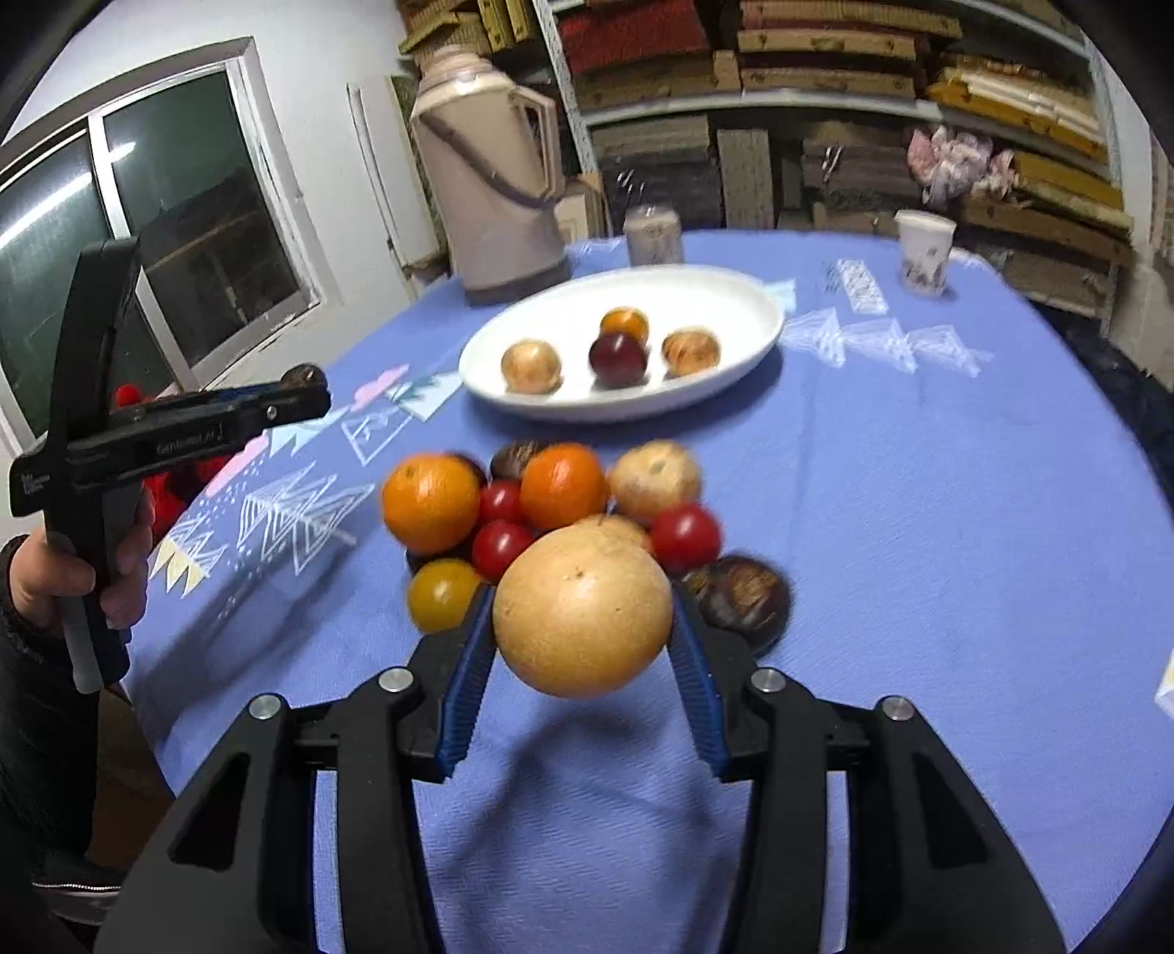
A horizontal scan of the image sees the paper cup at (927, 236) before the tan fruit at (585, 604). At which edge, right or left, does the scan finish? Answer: left
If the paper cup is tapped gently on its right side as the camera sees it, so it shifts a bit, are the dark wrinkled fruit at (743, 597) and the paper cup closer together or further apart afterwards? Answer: closer together
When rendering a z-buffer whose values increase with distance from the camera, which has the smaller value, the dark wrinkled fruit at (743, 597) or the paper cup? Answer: the dark wrinkled fruit
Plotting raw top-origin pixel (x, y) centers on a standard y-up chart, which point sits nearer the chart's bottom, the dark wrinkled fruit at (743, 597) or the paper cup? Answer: the paper cup
